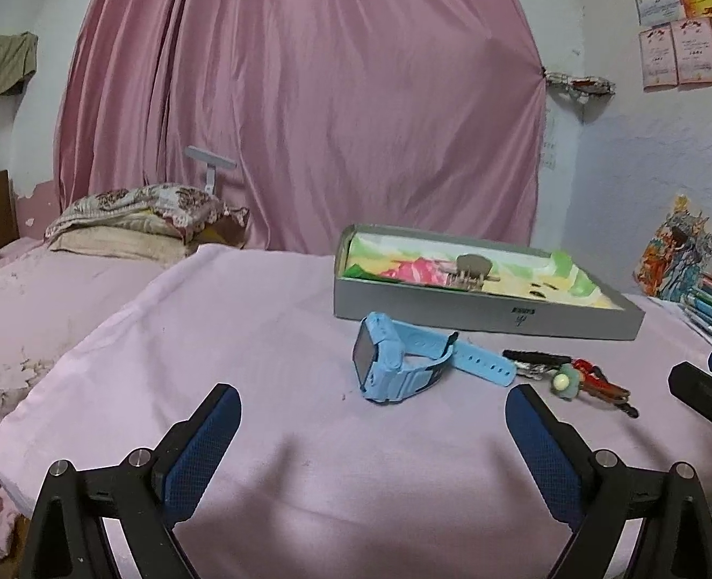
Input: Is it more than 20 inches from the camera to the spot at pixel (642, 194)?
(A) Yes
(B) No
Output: (A)
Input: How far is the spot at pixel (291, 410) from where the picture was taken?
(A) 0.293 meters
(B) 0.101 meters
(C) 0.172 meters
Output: (C)
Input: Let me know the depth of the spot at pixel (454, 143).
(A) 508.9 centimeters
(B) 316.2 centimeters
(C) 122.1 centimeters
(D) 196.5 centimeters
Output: (C)
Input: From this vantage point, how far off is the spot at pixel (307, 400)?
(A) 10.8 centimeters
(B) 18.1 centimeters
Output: (B)
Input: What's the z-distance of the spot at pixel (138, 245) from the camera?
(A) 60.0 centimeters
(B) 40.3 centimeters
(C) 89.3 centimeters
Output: (C)
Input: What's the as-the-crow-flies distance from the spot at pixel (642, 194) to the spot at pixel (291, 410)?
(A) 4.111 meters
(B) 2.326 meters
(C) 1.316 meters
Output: (C)
